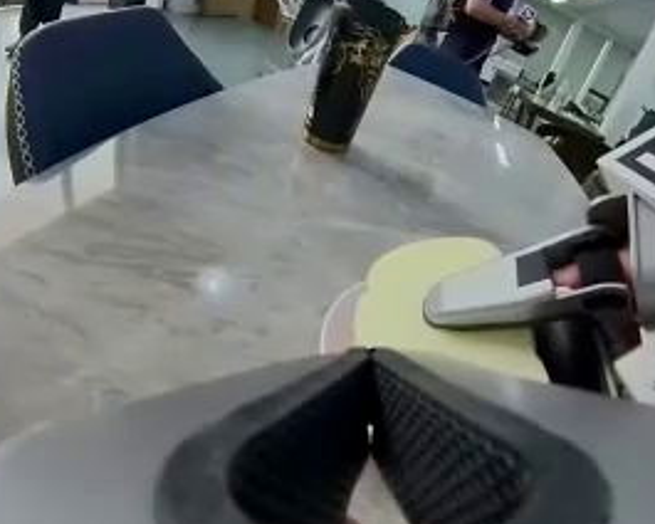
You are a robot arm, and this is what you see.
Does the surface at (25, 196) appear closer to the camera than the surface at (525, 198) in this picture?
=> Yes
Hey, which is nearer the camera, the point at (423, 280) or the surface at (633, 159)?
=> The surface at (633, 159)
Can you see whether the surface at (522, 238) or the surface at (500, 149) is farther from the camera?
=> The surface at (500, 149)
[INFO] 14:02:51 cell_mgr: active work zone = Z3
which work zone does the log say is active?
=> Z3
Can you tell how far the surface at (512, 171) is from the camera, in cm?
=> 65.3 cm
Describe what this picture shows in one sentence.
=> A gripper-mounted view of a shiny marbled table with a black and gold cup, a pale yellow flat item near another gripper, blue chairs around it, and a person holding a camera in the background.
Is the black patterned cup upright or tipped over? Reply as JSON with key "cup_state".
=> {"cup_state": "upright"}
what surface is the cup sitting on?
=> a glossy marble-look tabletop
